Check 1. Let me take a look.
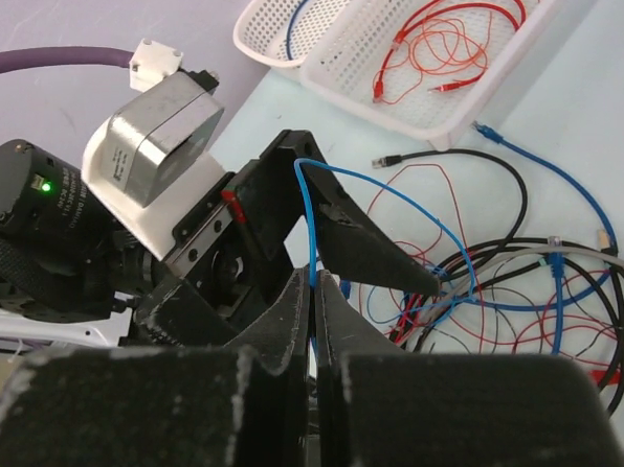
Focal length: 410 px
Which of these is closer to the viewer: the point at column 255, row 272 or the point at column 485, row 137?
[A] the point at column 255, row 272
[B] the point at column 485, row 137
[A] the point at column 255, row 272
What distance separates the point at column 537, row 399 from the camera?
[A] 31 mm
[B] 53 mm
[A] 31 mm
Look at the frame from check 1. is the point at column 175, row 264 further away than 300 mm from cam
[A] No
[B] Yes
[A] No
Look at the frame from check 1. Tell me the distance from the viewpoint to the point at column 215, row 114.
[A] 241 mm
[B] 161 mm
[B] 161 mm
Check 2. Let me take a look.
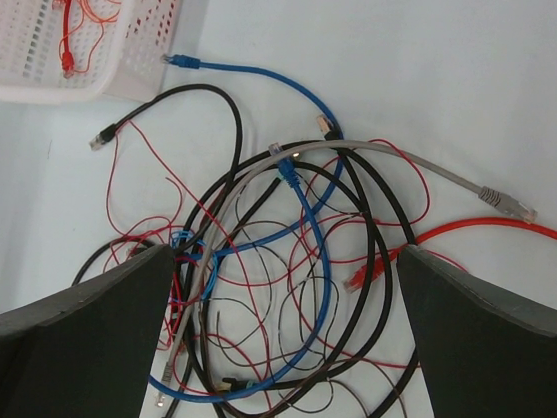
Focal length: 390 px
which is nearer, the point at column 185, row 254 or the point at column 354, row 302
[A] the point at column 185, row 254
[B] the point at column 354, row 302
[B] the point at column 354, row 302
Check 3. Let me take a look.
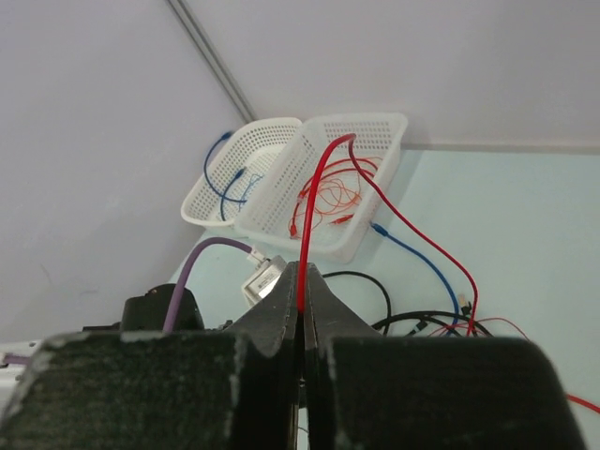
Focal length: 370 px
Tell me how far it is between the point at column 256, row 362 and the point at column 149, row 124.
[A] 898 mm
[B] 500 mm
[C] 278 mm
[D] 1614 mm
[A] 898 mm
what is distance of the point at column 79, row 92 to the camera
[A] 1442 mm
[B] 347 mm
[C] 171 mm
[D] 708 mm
[D] 708 mm
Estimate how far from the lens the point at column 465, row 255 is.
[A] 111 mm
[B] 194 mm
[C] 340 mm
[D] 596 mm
[D] 596 mm
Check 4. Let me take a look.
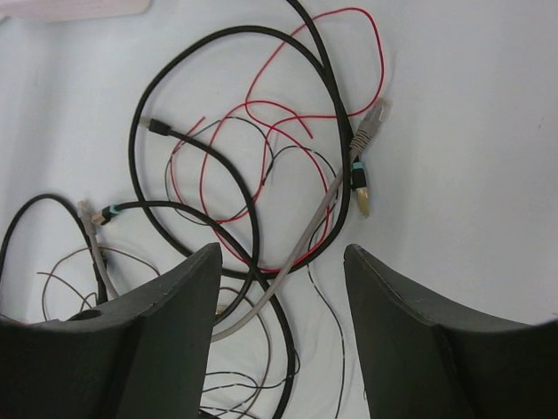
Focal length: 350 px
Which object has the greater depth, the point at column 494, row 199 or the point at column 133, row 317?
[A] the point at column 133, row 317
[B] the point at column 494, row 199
[B] the point at column 494, row 199
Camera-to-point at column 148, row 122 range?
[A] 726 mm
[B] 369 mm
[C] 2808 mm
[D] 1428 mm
[B] 369 mm
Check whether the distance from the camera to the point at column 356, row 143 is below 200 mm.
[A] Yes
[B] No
[B] No
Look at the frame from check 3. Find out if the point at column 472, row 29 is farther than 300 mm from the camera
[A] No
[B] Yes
[B] Yes
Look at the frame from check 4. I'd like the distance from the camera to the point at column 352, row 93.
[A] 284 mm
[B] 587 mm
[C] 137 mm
[A] 284 mm
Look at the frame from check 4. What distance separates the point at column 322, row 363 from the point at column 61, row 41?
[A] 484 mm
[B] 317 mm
[A] 484 mm
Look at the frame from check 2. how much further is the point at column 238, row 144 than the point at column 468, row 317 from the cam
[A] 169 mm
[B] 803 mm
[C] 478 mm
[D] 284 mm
[D] 284 mm
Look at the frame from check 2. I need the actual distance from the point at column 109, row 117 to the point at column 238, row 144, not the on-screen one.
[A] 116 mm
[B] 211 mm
[B] 211 mm
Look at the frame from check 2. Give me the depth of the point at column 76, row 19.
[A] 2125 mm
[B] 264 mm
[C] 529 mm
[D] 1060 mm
[C] 529 mm
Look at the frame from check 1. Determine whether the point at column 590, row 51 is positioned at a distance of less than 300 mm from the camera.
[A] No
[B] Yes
[A] No
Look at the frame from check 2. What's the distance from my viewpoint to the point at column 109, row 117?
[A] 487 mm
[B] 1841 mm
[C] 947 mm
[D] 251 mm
[A] 487 mm
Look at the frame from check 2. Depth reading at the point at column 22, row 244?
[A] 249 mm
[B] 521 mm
[B] 521 mm
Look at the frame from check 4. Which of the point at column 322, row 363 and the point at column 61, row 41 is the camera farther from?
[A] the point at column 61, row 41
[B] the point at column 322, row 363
[A] the point at column 61, row 41
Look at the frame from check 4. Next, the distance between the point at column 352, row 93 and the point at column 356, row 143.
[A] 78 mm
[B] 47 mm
[B] 47 mm
